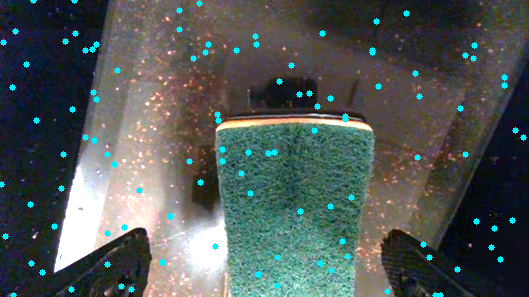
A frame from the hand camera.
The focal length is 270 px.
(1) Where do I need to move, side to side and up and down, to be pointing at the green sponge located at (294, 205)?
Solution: Right 11 mm; up 13 mm
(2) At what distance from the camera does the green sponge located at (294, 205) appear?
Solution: 94 mm
